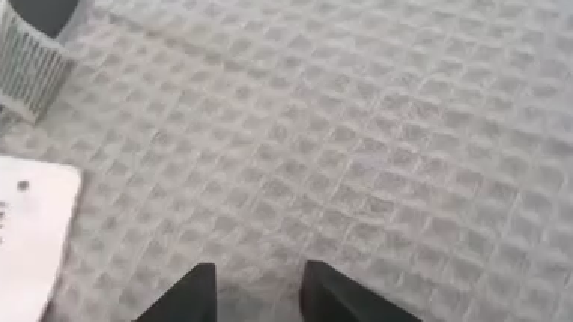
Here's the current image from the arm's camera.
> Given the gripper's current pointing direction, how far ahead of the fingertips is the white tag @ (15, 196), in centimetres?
2.6 cm
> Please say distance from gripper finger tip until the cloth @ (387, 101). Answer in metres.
0.053 m
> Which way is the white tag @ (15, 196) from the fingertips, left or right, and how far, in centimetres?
6.5 cm to the left
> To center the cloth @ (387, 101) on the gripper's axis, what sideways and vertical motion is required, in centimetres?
3.0 cm to the right; 3.8 cm up
